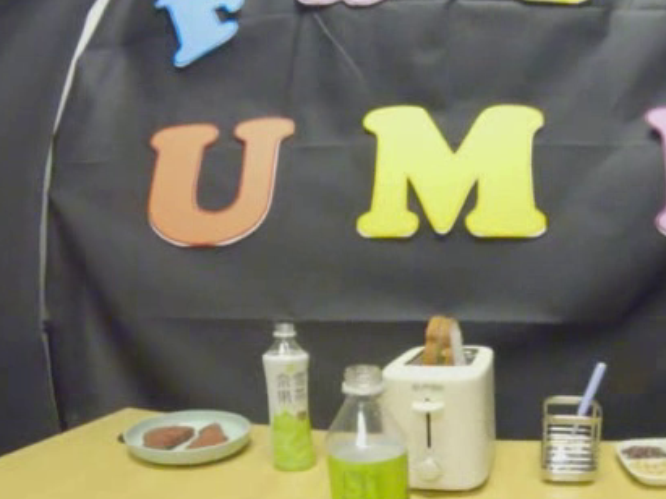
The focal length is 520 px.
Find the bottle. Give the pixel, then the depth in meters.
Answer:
[371,494], 0.334 meters

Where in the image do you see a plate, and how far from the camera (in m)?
[187,438], 0.714 m

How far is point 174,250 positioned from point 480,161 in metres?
0.62

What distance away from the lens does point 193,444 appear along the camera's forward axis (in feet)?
2.20

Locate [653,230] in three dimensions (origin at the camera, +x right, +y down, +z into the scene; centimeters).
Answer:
(53.1, -5.5, 76.4)

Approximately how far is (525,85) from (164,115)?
76.9 cm

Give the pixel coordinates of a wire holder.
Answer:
[571, 441]

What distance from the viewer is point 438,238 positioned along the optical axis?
2.956 feet

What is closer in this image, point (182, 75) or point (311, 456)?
point (311, 456)

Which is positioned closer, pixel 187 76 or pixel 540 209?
pixel 540 209

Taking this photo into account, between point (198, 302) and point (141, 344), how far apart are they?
6.89 inches

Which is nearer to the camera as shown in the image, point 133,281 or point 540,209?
point 540,209

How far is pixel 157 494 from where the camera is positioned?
536 millimetres

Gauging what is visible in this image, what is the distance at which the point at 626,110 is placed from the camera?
81.5 cm

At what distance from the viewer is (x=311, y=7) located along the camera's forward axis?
1053mm

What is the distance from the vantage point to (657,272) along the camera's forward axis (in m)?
0.76

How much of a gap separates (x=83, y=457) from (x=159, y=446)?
136mm

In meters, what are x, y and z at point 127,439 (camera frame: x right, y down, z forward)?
(-0.318, 0.287, 0.669)

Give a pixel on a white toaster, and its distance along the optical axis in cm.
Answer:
(443,415), 54.6 cm

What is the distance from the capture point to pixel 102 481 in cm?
56.7

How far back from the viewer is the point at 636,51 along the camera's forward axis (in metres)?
0.82
